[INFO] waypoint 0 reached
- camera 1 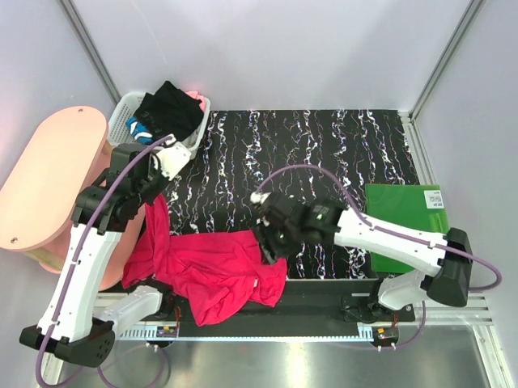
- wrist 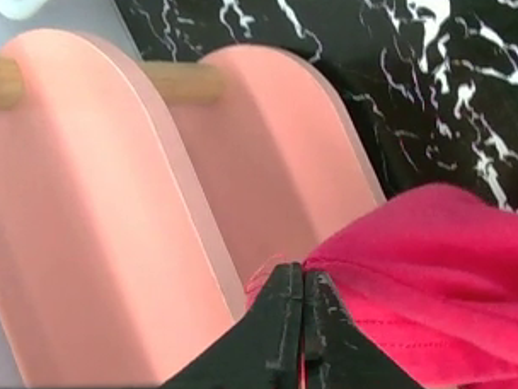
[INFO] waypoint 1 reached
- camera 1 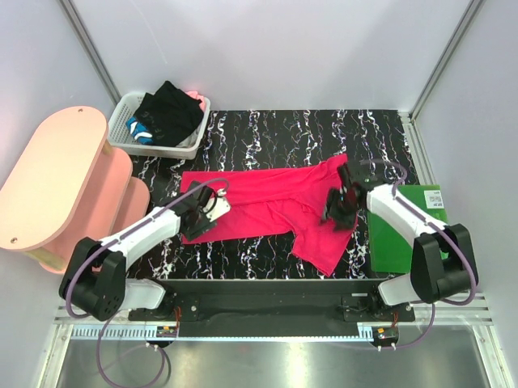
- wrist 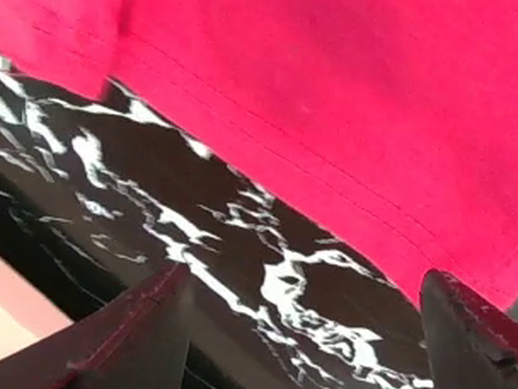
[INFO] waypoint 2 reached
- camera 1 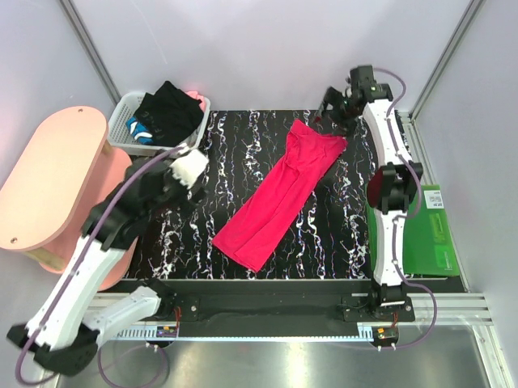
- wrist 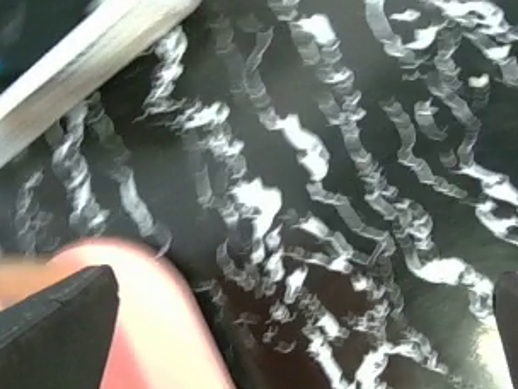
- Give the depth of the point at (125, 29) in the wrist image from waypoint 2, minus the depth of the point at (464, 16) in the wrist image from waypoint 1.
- 33.8 centimeters.
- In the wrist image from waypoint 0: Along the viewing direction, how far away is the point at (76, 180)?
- 34.8 centimeters.
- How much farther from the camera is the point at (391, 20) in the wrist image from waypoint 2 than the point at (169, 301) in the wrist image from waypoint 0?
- 12.1 centimeters.
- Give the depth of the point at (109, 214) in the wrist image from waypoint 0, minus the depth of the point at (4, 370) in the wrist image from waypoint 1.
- 24.9 centimeters.
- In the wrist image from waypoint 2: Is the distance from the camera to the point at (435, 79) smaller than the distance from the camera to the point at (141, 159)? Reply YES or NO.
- YES.
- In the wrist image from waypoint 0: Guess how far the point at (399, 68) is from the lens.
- 43.7 centimeters.
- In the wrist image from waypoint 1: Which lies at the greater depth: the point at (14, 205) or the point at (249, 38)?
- The point at (14, 205).
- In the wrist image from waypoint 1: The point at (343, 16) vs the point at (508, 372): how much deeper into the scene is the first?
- 6.1 centimeters.
